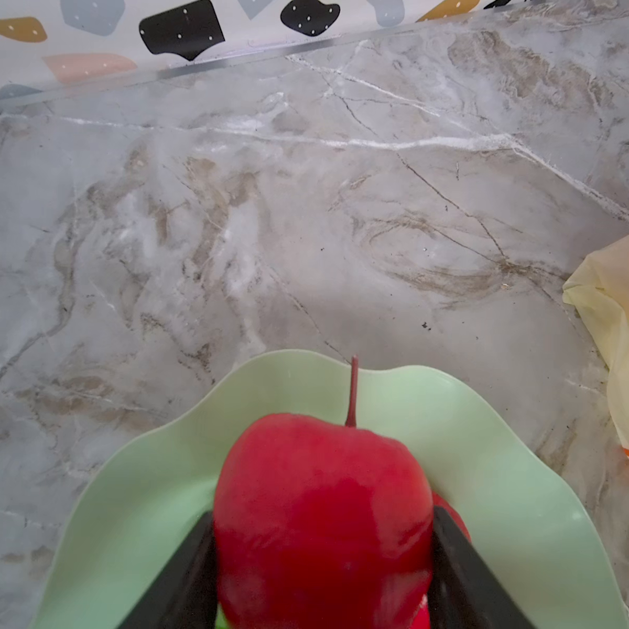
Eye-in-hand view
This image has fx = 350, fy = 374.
**Question:** Robot, how far are your fingertips from the pale green plate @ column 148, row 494?
A: 0.169 metres
B: 0.078 metres
**Answer:** B: 0.078 metres

**Question:** Robot, is the red apple @ column 323, row 499 under 0.071 metres from your finger tips?
A: Yes
B: No
**Answer:** A: Yes

